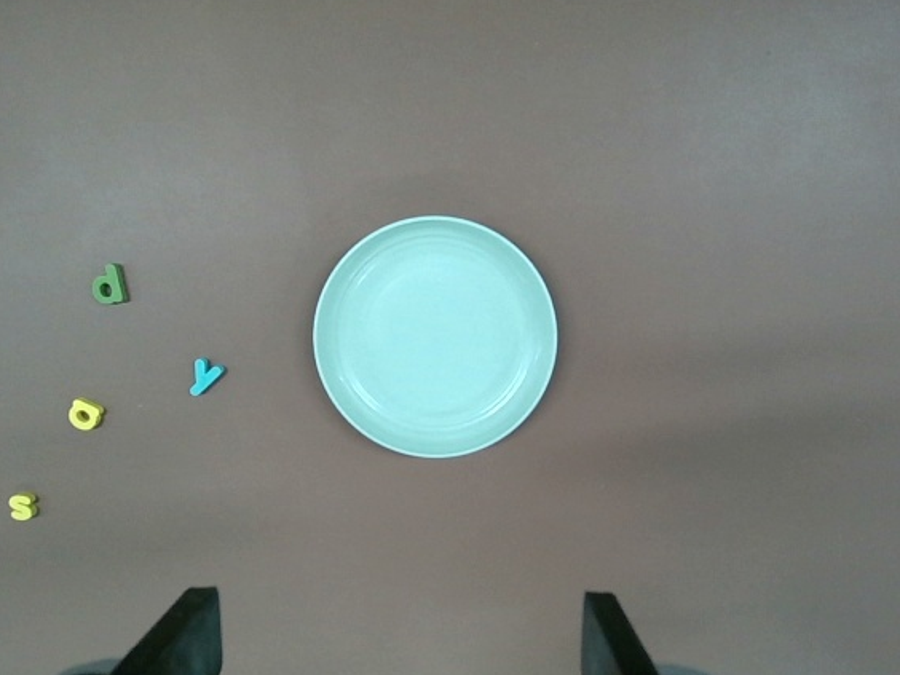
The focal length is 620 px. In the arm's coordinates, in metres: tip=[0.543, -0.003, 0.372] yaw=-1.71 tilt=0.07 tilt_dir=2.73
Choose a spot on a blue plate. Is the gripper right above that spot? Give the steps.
Blue plate: at (434, 331)
Going straight down, the gripper lands at: (439, 369)
Gap right in the image ≈ -0.004 m
Gap up in the image ≈ 0.033 m
Image right, in the arm's axes = (cos(yaw), sin(yaw)) = (cos(-1.71), sin(-1.71)) = (-0.139, -0.990)
Image up, in the arm's axes = (-sin(yaw), cos(yaw)) = (0.990, -0.139)
Move = gap right × image right + gap up × image up = -0.004 × (-0.139, -0.990) + 0.033 × (0.990, -0.139) = (0.033, -0.001) m
Target = tip + move = (0.543, -0.003) + (0.033, -0.001) = (0.576, -0.004) m
Distance to move = √(0.033² + (-0.001)²) = 0.033 m
Lined up (within 0.02 m)? 0.033 ≥ 0.02, so no
